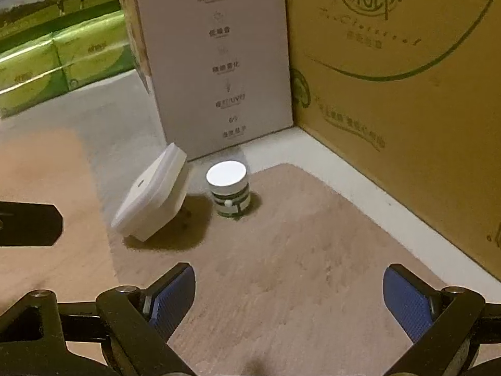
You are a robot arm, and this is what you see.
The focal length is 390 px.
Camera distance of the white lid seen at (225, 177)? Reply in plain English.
The estimated depth of the white lid seen at (225, 177) from the camera is 288 millimeters.
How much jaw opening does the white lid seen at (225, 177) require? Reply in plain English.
The white lid seen at (225, 177) measures 30 millimeters across.
